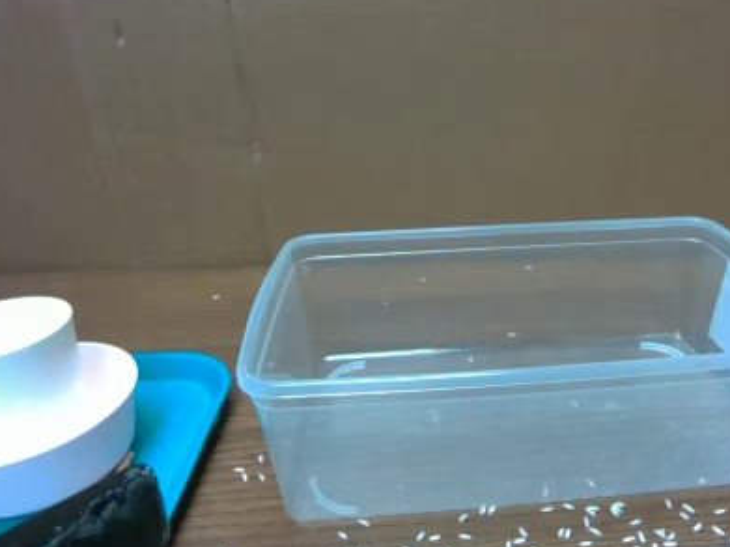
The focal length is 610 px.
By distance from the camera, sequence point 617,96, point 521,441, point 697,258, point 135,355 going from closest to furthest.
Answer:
point 521,441, point 697,258, point 135,355, point 617,96

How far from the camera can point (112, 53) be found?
580 millimetres

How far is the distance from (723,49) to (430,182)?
302mm

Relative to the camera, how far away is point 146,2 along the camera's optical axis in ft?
1.83

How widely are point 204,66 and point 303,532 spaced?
425 mm

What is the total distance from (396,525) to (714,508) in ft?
0.57

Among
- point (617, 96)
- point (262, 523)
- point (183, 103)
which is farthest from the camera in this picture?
point (183, 103)

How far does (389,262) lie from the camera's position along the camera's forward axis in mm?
441

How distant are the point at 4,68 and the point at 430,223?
415 millimetres

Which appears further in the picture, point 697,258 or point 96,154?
point 96,154

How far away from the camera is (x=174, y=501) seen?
0.34 metres

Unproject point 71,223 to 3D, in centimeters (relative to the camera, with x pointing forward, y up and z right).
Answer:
(66.3, 5.1, -29.4)

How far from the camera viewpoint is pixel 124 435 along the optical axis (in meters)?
0.37

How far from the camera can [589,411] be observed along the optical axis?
29.0 cm

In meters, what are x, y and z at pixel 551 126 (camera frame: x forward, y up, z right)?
(0.568, 0.143, 0.181)

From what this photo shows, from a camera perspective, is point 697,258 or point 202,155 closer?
point 697,258

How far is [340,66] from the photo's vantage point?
56.4cm

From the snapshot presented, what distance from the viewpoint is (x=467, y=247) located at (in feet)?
1.43

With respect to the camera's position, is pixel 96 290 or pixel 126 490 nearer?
pixel 126 490

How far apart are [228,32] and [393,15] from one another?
0.483 ft

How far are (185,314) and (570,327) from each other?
1.109ft

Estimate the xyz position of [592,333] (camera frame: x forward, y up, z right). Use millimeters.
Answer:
(465, -48, 183)

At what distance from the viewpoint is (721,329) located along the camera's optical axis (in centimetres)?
40.3
